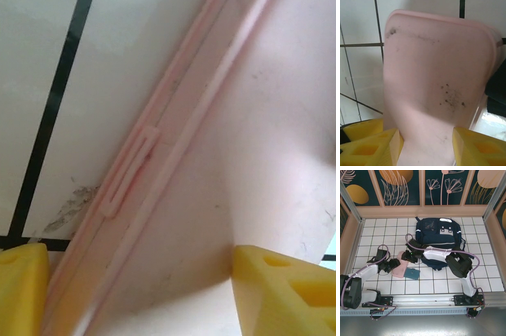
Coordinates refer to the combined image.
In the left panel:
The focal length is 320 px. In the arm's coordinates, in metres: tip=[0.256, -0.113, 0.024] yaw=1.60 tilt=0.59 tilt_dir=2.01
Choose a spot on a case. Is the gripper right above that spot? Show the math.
Case: pixel (268, 148)
Spot straight below the gripper: (141, 259)
Error right in the picture ≈ 0.035 m
Error up in the picture ≈ 0.031 m
Picture right, in the arm's axes = (cos(yaw), sin(yaw)) = (cos(1.60), sin(1.60)) = (-0.029, 1.000)
Picture up, in the arm's axes = (-sin(yaw), cos(yaw)) = (-1.000, -0.029)
Move = error right * picture right + error up * picture up = 0.035 * (-0.029, 1.000) + 0.031 * (-1.000, -0.029) = (-0.032, 0.034) m
Goal = tip + move = (0.256, -0.113) + (-0.032, 0.034) = (0.224, -0.079) m
Length of the move = sqrt((-0.032)^2 + 0.034^2) = 0.047 m
Lined up (within 0.02 m)? 0.047 >= 0.02, so no
